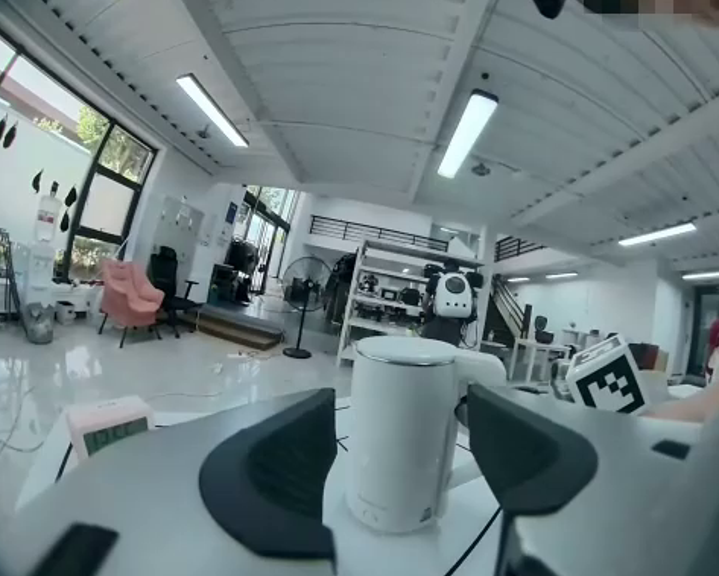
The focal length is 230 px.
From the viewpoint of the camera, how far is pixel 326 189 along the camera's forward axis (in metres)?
3.724

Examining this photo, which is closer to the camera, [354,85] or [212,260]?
[354,85]

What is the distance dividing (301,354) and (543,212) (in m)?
4.057

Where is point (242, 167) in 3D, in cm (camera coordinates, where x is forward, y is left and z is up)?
(377.1, 218.3, 213.1)

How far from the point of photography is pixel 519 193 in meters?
2.611

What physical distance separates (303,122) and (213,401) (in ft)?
9.683

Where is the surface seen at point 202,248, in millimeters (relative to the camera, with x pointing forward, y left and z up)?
(3732, 2759, 663)

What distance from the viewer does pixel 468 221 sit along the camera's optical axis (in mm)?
3492

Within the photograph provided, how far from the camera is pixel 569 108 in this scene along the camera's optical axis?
1077 millimetres

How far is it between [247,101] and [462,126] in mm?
2129

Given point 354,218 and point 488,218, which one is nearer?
point 488,218

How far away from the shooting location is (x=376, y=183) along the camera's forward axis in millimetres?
3545

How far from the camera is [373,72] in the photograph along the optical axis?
1.486 meters

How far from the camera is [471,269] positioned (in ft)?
11.146

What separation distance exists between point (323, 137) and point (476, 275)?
2.889 m

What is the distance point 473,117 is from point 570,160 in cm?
140.9

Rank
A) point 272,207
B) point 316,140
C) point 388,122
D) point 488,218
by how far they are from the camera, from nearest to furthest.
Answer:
1. point 388,122
2. point 316,140
3. point 488,218
4. point 272,207

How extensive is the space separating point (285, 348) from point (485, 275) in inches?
131.99

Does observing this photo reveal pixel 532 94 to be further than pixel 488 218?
No

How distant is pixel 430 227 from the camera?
4.541m

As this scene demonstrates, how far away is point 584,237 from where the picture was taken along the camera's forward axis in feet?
9.627

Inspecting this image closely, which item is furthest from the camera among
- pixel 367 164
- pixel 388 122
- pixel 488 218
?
pixel 488 218

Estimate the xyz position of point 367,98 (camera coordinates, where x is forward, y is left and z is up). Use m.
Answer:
(1.810, -0.004, 1.802)
